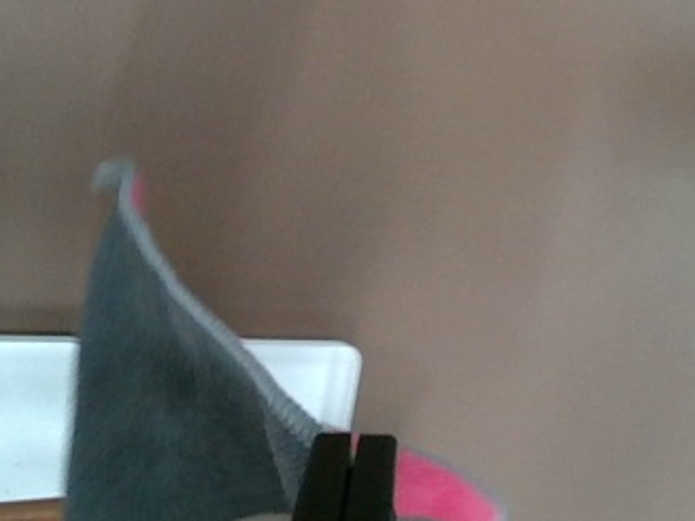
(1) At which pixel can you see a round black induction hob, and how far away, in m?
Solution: Not in frame.
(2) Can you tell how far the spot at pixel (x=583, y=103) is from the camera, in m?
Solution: Roughly 0.464m.
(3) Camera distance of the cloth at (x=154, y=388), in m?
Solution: Roughly 0.198m.
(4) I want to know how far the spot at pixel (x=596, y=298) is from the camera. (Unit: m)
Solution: Roughly 0.502m.
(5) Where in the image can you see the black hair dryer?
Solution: No black hair dryer in view.
